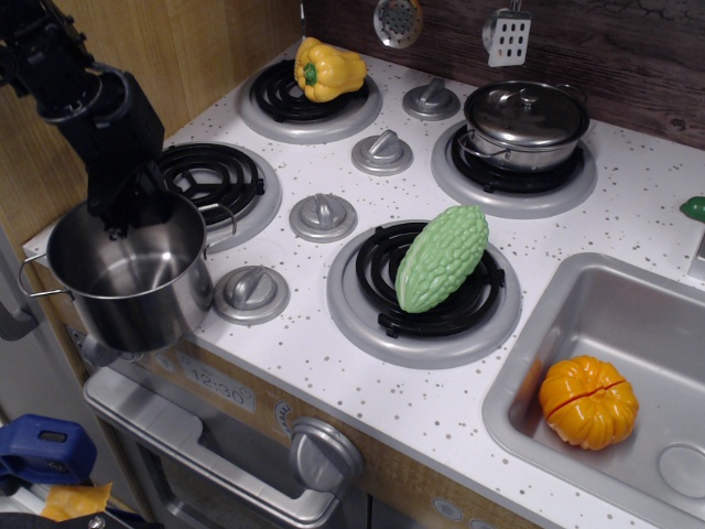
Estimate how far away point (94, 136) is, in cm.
38.8
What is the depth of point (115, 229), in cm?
40.4
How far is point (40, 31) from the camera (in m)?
0.359
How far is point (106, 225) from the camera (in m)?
0.406
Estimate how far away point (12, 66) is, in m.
0.346
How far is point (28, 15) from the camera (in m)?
0.321
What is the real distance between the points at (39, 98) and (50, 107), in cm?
0.8
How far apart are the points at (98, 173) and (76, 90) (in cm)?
5.5
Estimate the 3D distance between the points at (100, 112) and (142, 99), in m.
0.029
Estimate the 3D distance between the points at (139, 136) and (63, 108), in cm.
4.2
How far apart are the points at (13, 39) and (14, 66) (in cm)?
2.6
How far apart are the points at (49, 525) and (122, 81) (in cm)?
23.8
